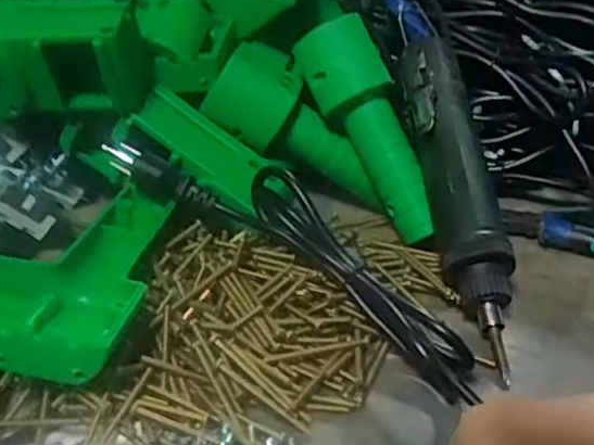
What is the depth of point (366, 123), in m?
0.43
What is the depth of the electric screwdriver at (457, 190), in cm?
41.9
